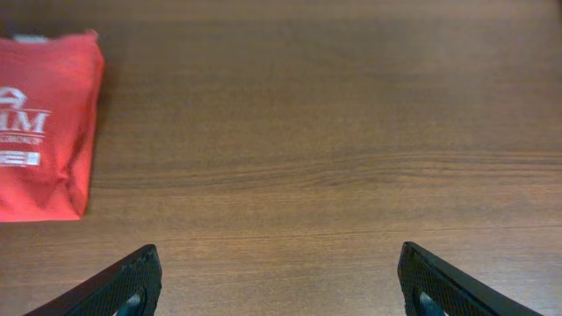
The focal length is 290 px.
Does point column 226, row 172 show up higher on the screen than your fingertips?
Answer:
Yes.
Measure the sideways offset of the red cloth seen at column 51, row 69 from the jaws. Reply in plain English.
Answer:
28.7 cm to the left, approximately.
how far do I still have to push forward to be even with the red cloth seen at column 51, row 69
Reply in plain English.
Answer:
Roughly 29.2 cm.
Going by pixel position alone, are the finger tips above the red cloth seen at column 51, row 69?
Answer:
No.
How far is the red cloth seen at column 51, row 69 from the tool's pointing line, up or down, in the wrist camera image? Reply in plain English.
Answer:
Jog 1.7 cm up.
